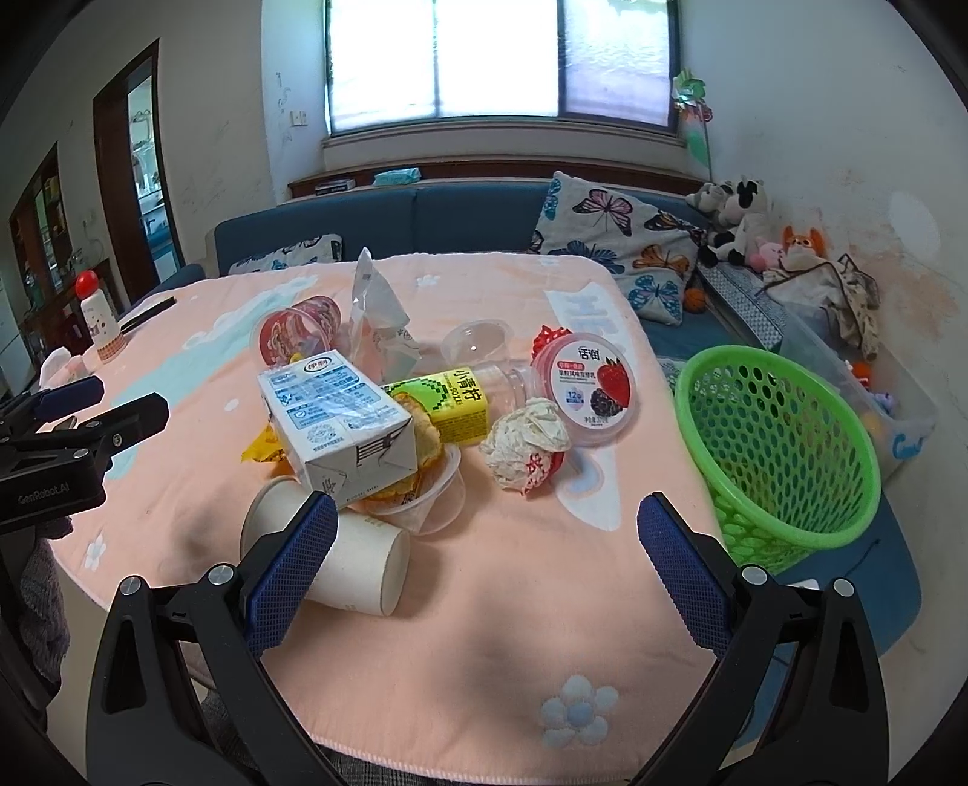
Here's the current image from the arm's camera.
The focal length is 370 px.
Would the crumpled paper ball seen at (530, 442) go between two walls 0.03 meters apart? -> no
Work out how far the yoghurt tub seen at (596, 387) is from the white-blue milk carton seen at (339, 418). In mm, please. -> roughly 193 millimeters
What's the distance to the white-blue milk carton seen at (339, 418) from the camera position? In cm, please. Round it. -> roughly 18 centimeters
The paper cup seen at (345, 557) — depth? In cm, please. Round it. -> roughly 16 centimeters
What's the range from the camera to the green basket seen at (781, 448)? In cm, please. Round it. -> roughly 38 centimeters
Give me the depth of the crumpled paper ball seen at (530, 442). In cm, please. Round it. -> roughly 23 centimeters
